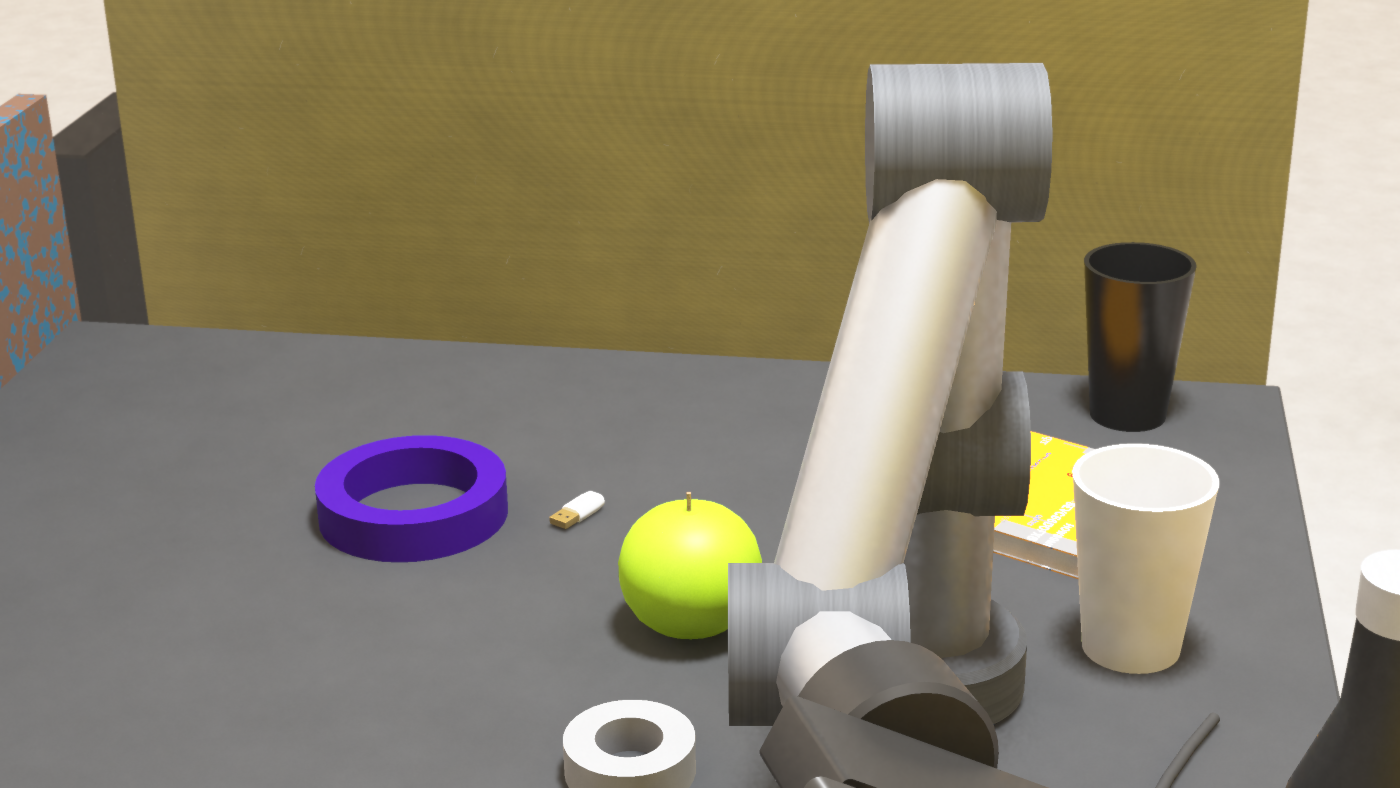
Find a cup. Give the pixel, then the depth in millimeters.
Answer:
(1139,551), 1016 millimeters

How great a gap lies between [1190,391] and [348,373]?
1.790ft

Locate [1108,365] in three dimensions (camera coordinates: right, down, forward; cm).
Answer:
(24.7, -1.7, 127.9)

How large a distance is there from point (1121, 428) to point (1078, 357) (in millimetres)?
246

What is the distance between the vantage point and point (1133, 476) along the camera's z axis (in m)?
1.069

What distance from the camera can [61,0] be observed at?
17.579 feet

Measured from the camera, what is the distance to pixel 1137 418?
1.290 m

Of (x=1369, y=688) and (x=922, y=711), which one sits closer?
(x=1369, y=688)

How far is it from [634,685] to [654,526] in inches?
3.16

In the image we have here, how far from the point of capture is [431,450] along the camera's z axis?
1.238 m

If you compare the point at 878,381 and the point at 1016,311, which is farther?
the point at 1016,311

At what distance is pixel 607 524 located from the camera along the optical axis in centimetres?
120.1

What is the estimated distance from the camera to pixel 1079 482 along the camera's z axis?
1030 mm

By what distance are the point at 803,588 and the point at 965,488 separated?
0.126 metres

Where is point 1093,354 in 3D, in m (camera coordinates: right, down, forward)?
(0.240, -0.024, 1.287)

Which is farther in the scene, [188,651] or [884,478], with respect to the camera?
[188,651]

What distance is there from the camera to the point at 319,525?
47.14 inches

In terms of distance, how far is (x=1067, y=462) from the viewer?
4.033ft
